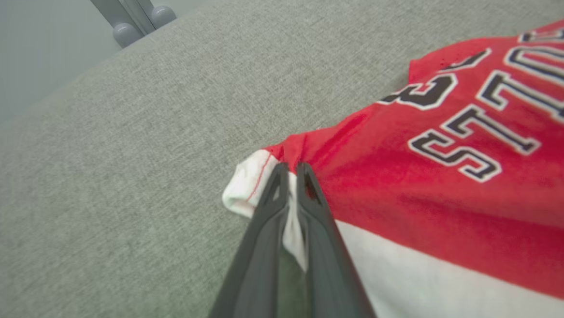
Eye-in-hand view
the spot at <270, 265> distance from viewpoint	2.4 inches.
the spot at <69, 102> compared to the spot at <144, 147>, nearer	The spot at <144, 147>.
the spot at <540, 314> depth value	2.5 inches.
